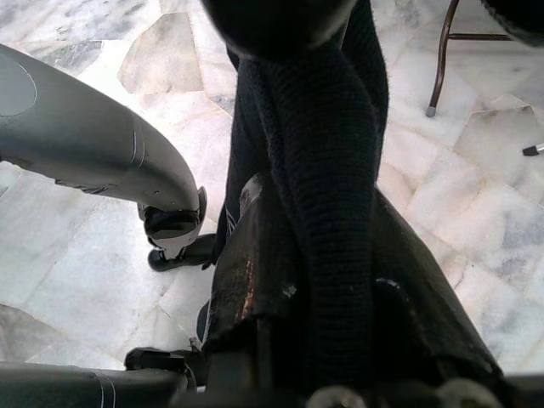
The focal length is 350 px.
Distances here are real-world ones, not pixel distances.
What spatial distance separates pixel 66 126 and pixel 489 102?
3.884ft

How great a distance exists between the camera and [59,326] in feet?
2.574

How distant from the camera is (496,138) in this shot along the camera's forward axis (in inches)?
40.17

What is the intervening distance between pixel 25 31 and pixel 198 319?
105.4 centimetres

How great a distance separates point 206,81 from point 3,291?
76.1 centimetres

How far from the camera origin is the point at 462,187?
3.133 feet

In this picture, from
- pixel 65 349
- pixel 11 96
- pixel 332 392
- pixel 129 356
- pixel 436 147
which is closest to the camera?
pixel 332 392

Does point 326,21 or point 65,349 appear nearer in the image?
point 326,21

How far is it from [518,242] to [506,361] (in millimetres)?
307

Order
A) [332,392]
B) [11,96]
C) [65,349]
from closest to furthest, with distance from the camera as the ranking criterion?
[332,392] → [11,96] → [65,349]

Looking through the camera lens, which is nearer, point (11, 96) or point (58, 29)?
point (11, 96)

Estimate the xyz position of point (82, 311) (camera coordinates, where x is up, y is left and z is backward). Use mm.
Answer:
(-265, 445, -796)

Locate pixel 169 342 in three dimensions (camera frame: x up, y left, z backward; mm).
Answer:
(-328, 232, -773)

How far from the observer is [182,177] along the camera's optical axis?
0.444 metres

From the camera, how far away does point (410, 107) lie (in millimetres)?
1041

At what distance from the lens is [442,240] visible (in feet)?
2.942

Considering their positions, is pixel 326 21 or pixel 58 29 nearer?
pixel 326 21

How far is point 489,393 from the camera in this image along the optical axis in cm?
6.1

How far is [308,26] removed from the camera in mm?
68

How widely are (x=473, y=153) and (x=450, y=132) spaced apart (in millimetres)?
88

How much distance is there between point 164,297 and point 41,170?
0.578 metres

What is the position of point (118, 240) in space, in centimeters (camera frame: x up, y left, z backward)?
(-10.4, 38.6, -85.9)

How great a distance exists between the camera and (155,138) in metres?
0.387
